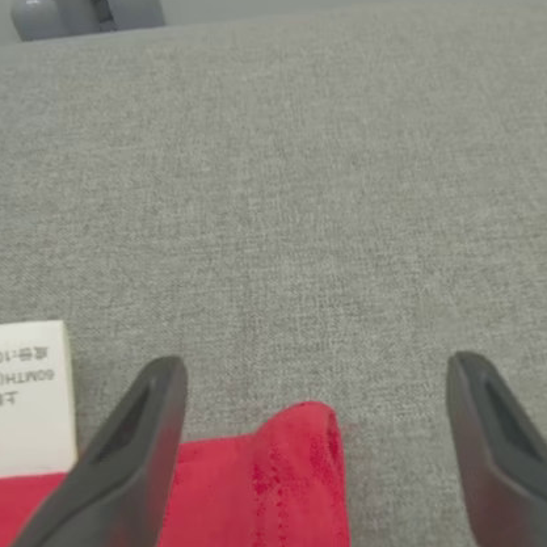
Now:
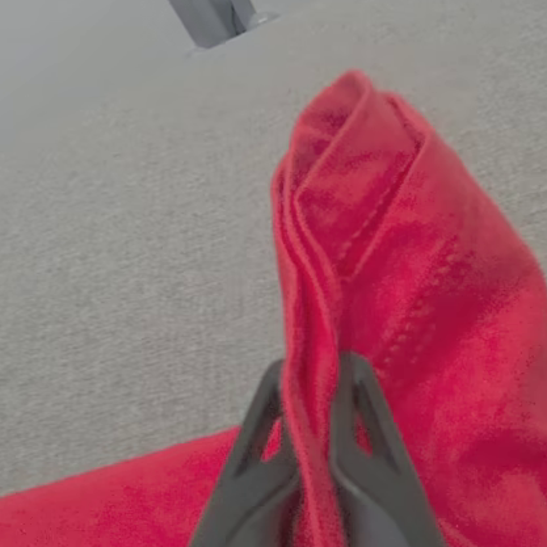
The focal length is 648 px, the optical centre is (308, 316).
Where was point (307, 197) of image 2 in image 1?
moved
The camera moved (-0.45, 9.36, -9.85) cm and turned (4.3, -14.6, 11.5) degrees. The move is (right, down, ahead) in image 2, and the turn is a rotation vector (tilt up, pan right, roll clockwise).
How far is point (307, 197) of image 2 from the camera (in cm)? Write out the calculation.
Match in image 1: it moved, so can't triangulate
Depth ≈ 10.6 cm
